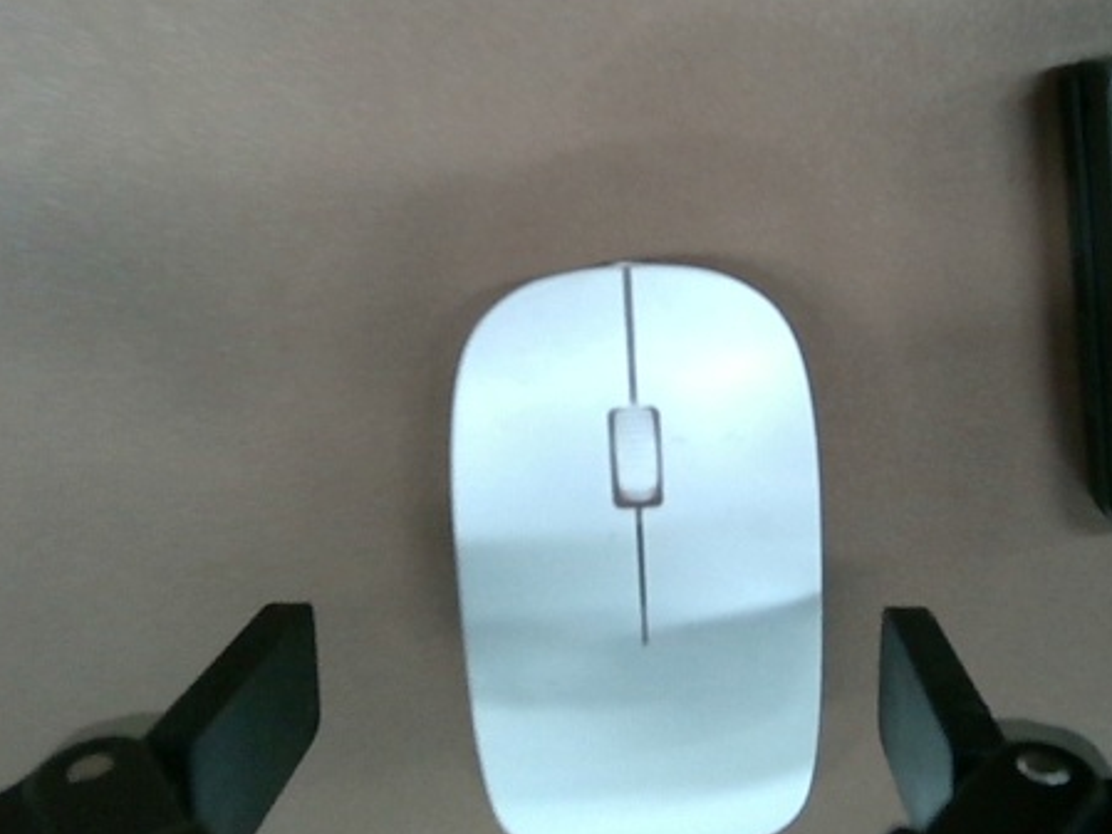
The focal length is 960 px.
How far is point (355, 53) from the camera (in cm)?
14.7
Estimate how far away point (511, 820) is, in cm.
15.8
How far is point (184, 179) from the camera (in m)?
0.150
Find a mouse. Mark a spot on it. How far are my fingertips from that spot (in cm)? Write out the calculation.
Where the fingertips would meet: at (598, 662), depth ≈ 16.4 cm
Mouse: at (637, 476), depth ≈ 13.8 cm
Forward = object depth − fingertip depth = 13.8 − 16.4 = -2.6 cm
Right of the fingertips ≈ 0.7 cm
Down from the fingertips ≈ -3.7 cm
Straight-line distance = √(forward² + right² + down²) = √((-2.6)² + 0.7² + (-3.7)²) = 4.6 cm
